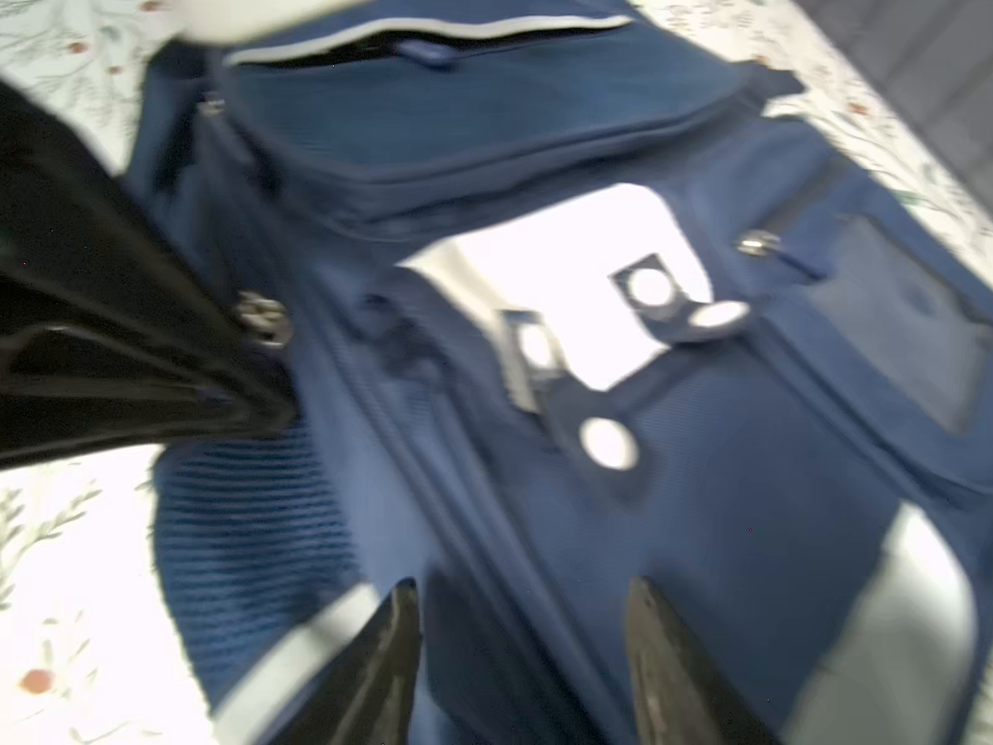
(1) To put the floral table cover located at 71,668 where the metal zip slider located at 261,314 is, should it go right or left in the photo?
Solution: right
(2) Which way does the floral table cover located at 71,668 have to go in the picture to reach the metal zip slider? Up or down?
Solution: up
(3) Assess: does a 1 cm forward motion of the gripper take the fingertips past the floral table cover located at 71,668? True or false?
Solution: false
